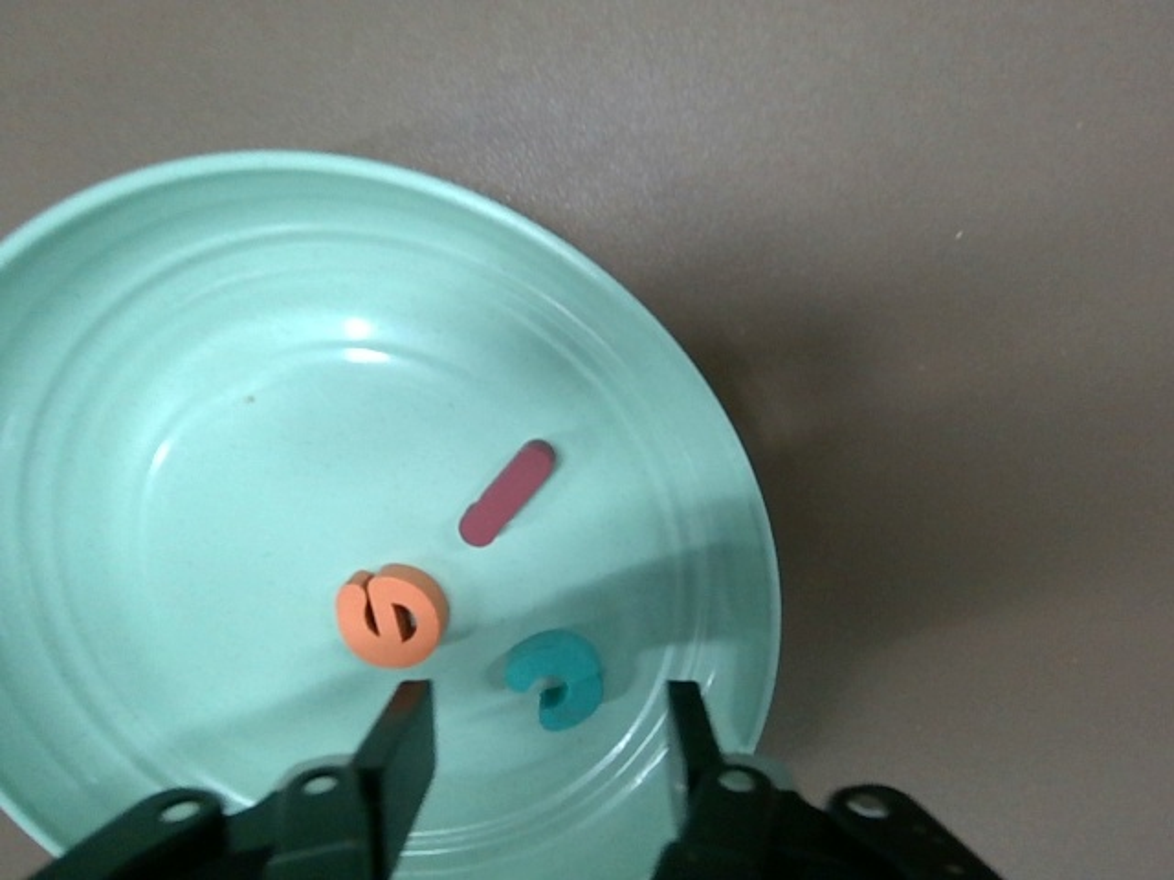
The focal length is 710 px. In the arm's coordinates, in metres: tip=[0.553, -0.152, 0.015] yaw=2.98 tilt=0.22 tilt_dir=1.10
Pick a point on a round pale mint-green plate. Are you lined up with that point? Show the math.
Round pale mint-green plate: pixel (164, 294)
Where the gripper would land: (552, 694)
Gap right in the image ≈ -0.081 m
Gap up in the image ≈ 0.096 m
Image right, in the arm's axes = (cos(yaw), sin(yaw)) = (cos(2.98), sin(2.98)) = (-0.987, 0.161)
Image up, in the arm's axes = (-sin(yaw), cos(yaw)) = (-0.161, -0.987)
Move = gap right × image right + gap up × image up = -0.081 × (-0.987, 0.161) + 0.096 × (-0.161, -0.987) = (0.064, -0.108) m
Target = tip + move = (0.553, -0.152) + (0.064, -0.108) = (0.617, -0.260) m
Distance to move = √(0.064² + (-0.108)²) = 0.126 m
Lined up (within 0.02 m)? 0.126 ≥ 0.02, so no
